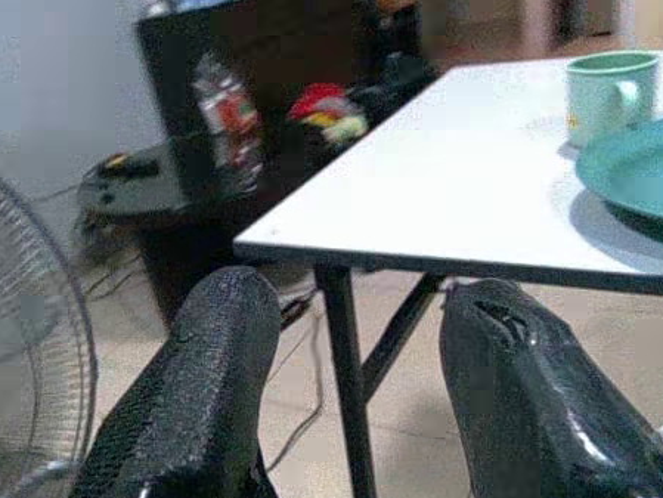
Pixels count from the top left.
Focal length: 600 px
1. Estimate depth: the spot at pixel (x=530, y=231).
~45.3 cm
2. Please estimate how far the spot at pixel (x=651, y=195) lies from the spot at pixel (x=530, y=231).
~9.4 cm
3. camera to the spot at pixel (x=3, y=435) distance pls
~45.8 cm
4. Based on this photo, what's the distance between the spot at pixel (x=3, y=435) and the spot at pixel (x=56, y=393)?
~4.9 cm
5. Where along the depth axis is the spot at pixel (x=651, y=195), counting from the camera?
~45.5 cm
6. Estimate depth: the spot at pixel (x=56, y=393).
~49.1 cm
